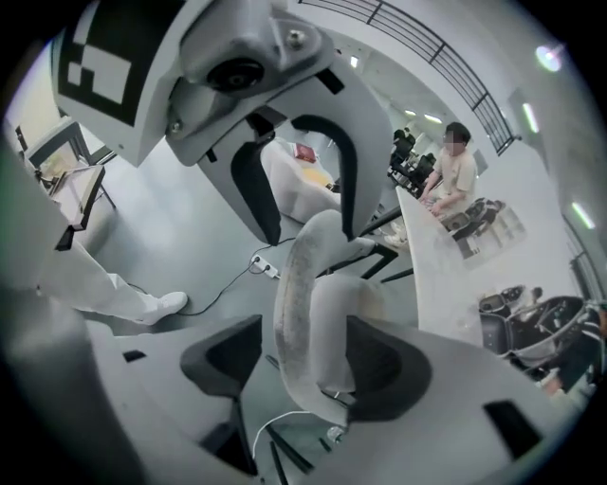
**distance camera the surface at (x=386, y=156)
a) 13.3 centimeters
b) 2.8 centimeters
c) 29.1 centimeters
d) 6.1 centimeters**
d

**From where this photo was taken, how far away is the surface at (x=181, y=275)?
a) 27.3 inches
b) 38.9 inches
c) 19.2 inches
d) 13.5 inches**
a

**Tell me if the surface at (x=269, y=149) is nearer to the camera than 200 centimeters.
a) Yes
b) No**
a

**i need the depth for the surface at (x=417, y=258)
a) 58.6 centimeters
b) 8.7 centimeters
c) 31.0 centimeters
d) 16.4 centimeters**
c

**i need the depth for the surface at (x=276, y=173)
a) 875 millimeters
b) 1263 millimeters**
a

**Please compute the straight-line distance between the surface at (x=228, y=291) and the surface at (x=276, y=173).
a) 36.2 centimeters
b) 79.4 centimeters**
b

